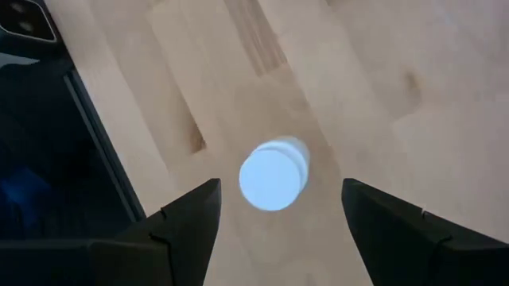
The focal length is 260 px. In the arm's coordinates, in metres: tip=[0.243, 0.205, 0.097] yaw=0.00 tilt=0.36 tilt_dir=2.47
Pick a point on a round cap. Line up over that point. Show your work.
Round cap: at (269, 175)
Where the gripper would land: (291, 171)
Offset right in the image ≈ -0.012 m
Offset up in the image ≈ -0.003 m
Image right, in the arm's axes = (cos(yaw), sin(yaw)) = (cos(0.00), sin(0.00)) = (1.000, 0.000)
Image up, in the arm's axes = (-sin(yaw), cos(yaw)) = (0.000, 1.000)
Move = offset right * image right + offset up * image up = -0.012 * (1.000, 0.000) + (-0.003) * (0.000, 1.000) = (-0.012, -0.003) m
New position = tip + move = (0.243, 0.205) + (-0.012, -0.003) = (0.231, 0.202) m
Distance to move = sqrt((-0.012)^2 + (-0.003)^2) = 0.012 m
Lined up already (within 0.02 m)? 0.012 < 0.02, so yes
